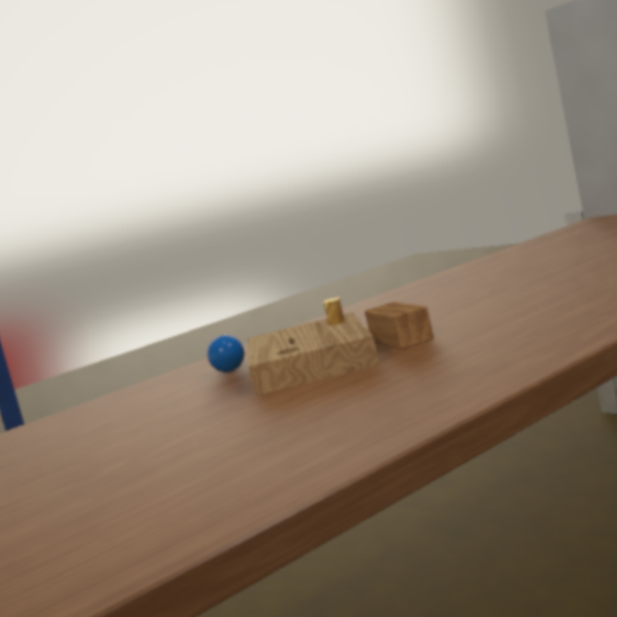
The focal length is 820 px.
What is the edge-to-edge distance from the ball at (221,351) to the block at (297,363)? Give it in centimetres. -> 0.7
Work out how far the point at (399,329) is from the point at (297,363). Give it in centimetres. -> 11.7
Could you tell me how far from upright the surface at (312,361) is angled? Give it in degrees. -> 1
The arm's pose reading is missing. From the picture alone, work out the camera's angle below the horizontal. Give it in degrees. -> 9
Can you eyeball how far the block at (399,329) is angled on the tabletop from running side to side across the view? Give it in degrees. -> 71
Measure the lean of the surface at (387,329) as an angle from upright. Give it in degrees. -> 1
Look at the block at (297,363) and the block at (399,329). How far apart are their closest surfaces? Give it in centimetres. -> 0.9
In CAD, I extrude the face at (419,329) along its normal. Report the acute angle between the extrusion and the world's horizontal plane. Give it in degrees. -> 0
